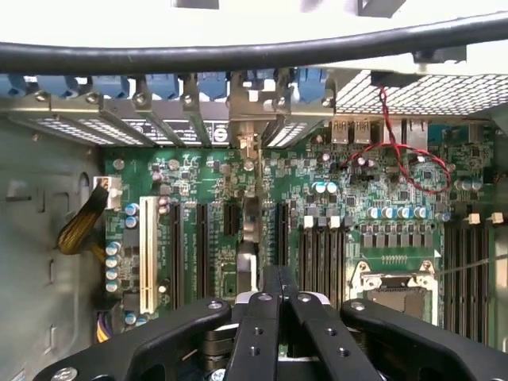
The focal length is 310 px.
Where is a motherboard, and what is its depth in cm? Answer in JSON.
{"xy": [357, 233], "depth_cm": 25.4}
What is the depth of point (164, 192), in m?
0.241
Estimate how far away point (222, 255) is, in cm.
24.6
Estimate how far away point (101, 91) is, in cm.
12.4
